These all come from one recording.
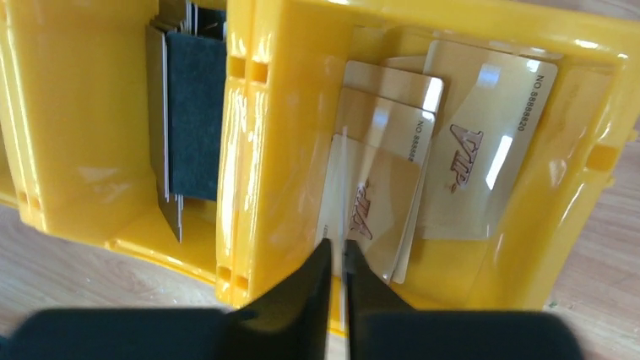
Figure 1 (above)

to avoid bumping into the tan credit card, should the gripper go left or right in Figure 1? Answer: Left
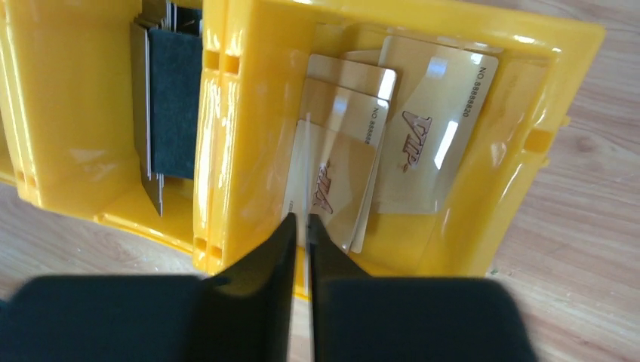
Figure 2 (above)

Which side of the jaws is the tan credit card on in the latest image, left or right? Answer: Right
